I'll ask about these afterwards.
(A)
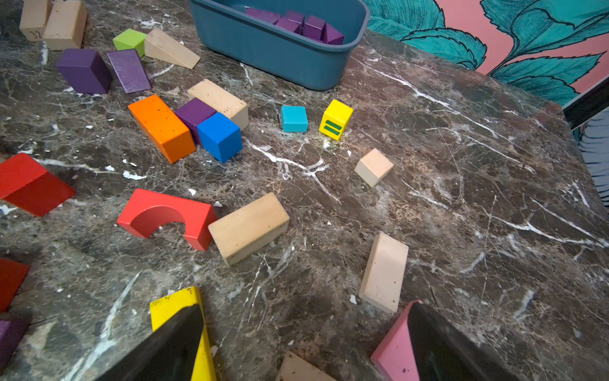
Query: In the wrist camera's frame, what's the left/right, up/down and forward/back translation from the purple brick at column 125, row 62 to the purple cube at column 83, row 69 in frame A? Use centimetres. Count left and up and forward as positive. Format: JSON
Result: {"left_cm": 2.5, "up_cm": -2.0, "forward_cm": -2.3}
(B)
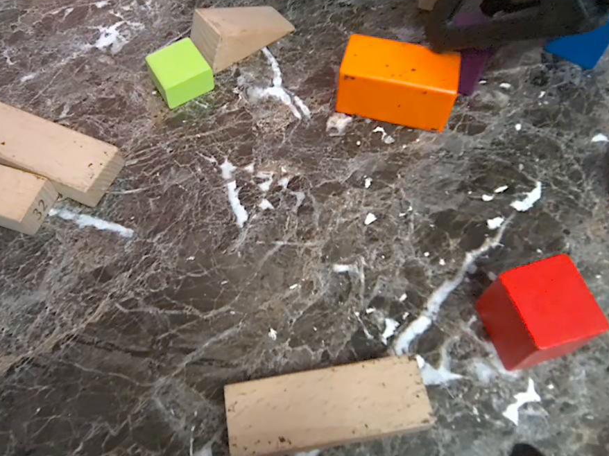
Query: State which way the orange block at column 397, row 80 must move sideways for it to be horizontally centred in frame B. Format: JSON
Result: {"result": "left"}
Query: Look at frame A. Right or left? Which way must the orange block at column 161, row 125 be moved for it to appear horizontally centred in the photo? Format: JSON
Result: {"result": "right"}
